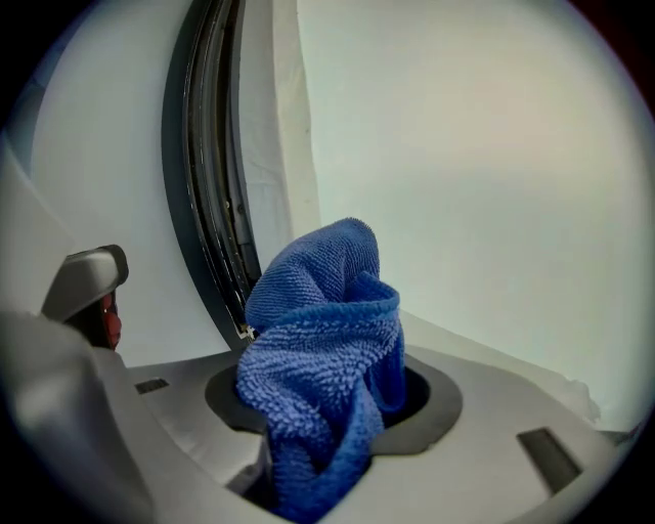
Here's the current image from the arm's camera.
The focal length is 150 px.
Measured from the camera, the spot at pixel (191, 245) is six inches away.
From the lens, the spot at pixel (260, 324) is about three inches away.
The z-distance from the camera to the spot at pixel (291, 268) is three inches.
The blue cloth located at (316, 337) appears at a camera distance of two inches.
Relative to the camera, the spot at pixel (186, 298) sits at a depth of six inches.
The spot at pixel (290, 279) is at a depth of three inches.
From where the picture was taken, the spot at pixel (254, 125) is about five inches away.
